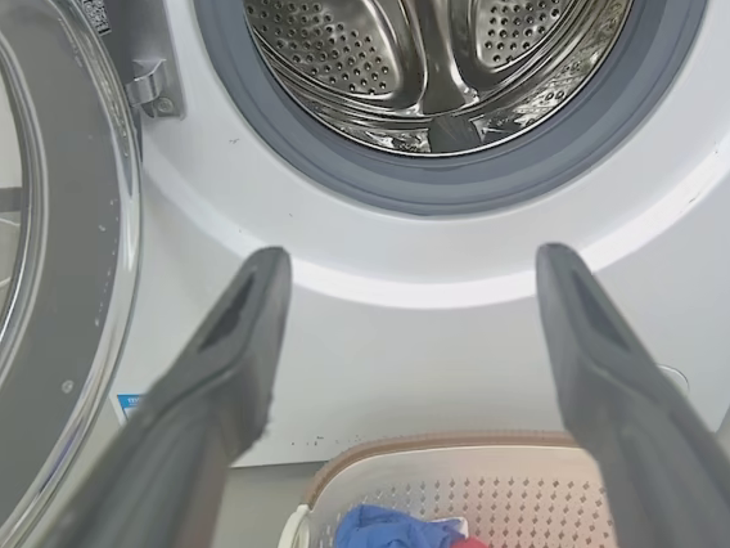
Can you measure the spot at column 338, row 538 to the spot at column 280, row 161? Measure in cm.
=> 27.9
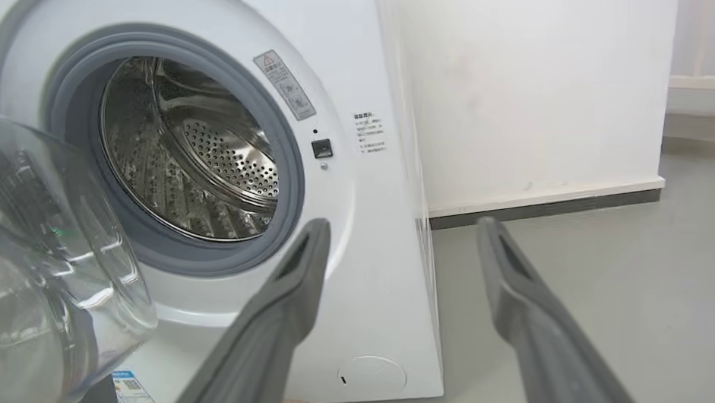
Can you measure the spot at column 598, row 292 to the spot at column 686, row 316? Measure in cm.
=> 16.3
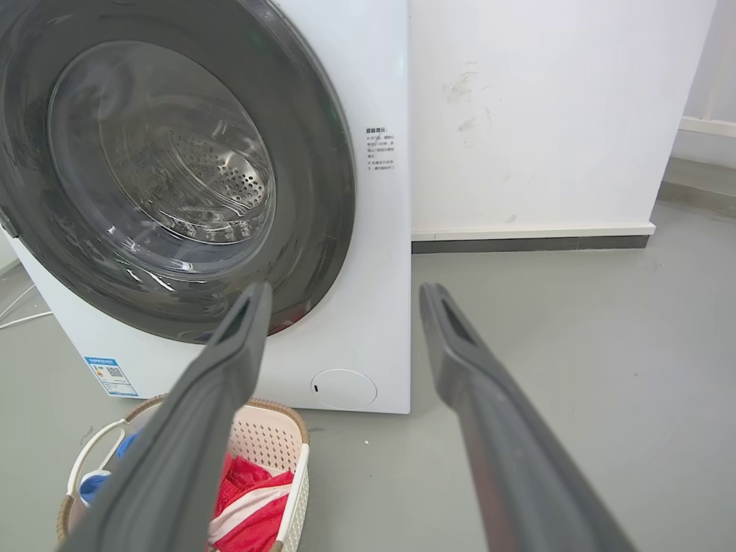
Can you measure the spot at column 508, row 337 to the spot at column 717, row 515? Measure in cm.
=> 42.2
